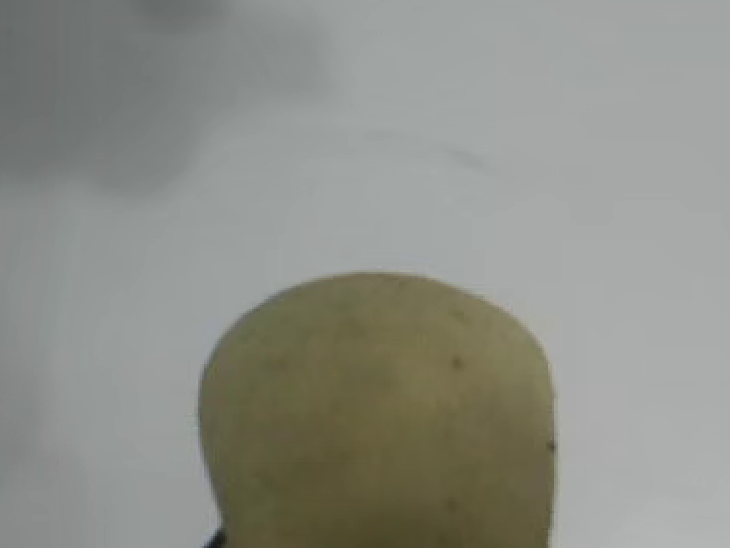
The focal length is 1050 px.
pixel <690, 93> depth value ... 12.3 inches
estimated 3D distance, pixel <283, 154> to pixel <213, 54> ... 1.4 inches
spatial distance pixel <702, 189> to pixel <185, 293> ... 6.1 inches
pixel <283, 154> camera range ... 12.3 inches
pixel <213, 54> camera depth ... 12.4 inches
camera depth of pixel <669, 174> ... 12.2 inches
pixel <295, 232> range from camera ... 12.2 inches
